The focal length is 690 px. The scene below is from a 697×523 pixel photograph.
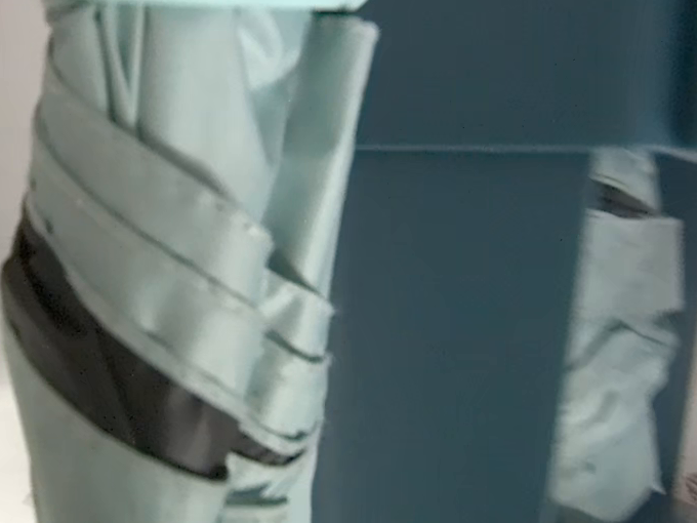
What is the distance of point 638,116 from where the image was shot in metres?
0.144

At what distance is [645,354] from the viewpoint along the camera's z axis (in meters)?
0.280

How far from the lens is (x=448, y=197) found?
16.9cm

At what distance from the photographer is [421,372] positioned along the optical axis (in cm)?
17.8

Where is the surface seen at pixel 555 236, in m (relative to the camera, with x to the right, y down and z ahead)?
(0.040, -0.005, 0.161)

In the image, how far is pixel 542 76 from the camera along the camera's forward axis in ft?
0.491

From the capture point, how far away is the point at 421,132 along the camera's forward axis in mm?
162

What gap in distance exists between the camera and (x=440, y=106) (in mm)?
160

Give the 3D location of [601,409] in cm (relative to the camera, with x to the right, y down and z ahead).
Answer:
(7.8, 4.5, 26.6)

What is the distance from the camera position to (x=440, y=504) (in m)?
0.178

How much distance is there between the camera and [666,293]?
0.285 m
